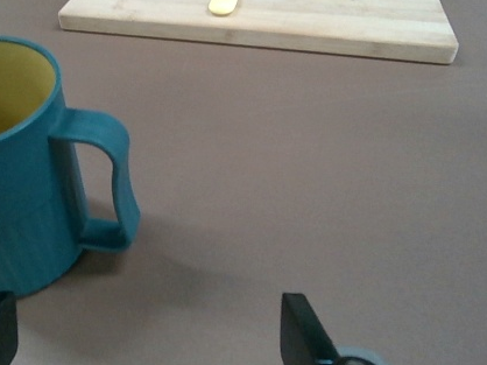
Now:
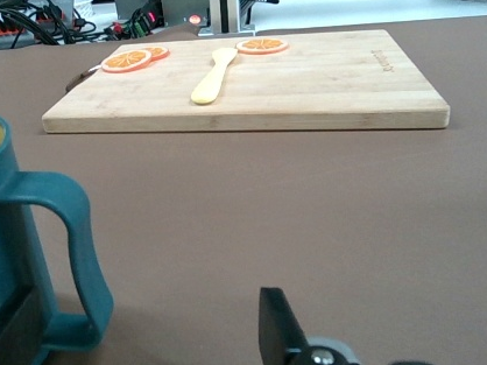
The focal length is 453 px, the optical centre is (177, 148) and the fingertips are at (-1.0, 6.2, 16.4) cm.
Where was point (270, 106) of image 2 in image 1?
[286, 25]
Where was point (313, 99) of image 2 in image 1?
[329, 21]
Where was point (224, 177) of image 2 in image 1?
[236, 96]
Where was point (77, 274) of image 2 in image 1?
[117, 199]
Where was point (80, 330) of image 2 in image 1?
[112, 234]
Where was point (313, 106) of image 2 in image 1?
[328, 29]
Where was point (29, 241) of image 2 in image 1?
[74, 166]
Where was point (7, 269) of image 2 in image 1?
[57, 190]
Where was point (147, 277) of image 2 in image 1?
[165, 189]
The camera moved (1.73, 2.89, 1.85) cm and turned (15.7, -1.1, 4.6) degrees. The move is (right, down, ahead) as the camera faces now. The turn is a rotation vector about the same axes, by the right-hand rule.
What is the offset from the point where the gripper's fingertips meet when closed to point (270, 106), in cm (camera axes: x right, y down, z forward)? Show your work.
Match in image 1: (286, 25)
Lens distortion: small
With the camera's turn undone = (286, 25) rotated by (-15.7, 1.1, -4.6) degrees = (286, 143)
Parallax in y = 143 - 106 = 37 px
Pixels from centre = 143 - 148 = -5 px
Depth = (focal length * move down - pixels from centre * move ahead) / parallax = (453 * 2.89 - (-5) * 1.85) / 37 = (1309.17 - (-9.25)) / 37 = 1318.42 / 37 = 35.6 cm
Right of the camera = (x - centre x) * depth / focal length = (270 - 177) * 35.6 / 453 = 7.3 cm
Down from the camera = (y - centre y) * depth / focal length = (106 - 148) * 35.6 / 453 = -3.3 cm
From the fingertips = (right, down, depth) - fingertips = (7.3, -3.3, 35.6) - (-1.0, 6.2, 16.4) = (8.3, -9.5, 19.2) cm
Is that point where the fingertips would close? no
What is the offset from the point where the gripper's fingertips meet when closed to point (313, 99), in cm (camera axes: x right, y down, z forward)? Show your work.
Match in image 1: (329, 21)
Lens distortion: small
With the camera's turn undone = (329, 21) rotated by (-15.7, 1.1, -4.6) degrees = (327, 136)
Parallax in y = 136 - 99 = 37 px
Pixels from centre = 136 - 148 = -12 px
Depth = (focal length * move down - pixels from centre * move ahead) / parallax = (453 * 2.89 - (-12) * 1.85) / 37 = (1309.17 - (-22.2)) / 37 = 1331.37 / 37 = 36.0 cm
Right of the camera = (x - centre x) * depth / focal length = (313 - 177) * 36.0 / 453 = 10.8 cm
Down from the camera = (y - centre y) * depth / focal length = (99 - 148) * 36.0 / 453 = -3.9 cm
From the fingertips = (right, down, depth) - fingertips = (10.8, -3.9, 36.0) - (-1.0, 6.2, 16.4) = (11.8, -10.1, 19.6) cm
Is that point where the fingertips would close? no
